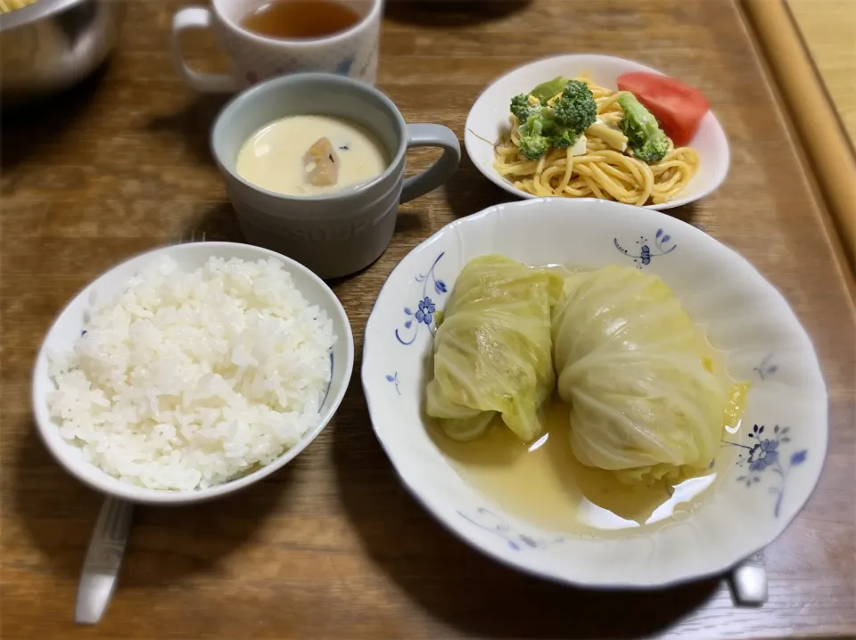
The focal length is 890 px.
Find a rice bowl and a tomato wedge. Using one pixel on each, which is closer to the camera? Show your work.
Rice bowl: at (191, 371), depth: about 38.0 cm
Tomato wedge: at (668, 102), depth: about 51.7 cm
Depths: 38.0 < 51.7
Closer to the camera: rice bowl
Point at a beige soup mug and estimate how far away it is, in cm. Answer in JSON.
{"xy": [338, 212], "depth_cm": 41.5}
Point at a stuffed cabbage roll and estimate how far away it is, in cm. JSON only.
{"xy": [638, 377], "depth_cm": 39.0}
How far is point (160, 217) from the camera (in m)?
0.488
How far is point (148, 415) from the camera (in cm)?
36.8
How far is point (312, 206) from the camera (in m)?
0.409
